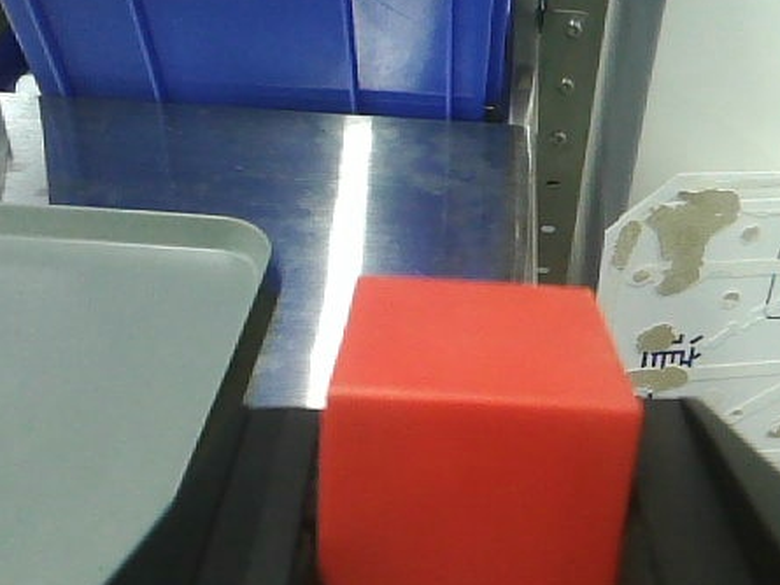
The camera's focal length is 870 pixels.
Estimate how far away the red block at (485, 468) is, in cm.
9.2
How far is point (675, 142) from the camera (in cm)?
83.1
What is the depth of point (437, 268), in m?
0.462
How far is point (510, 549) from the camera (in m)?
0.095
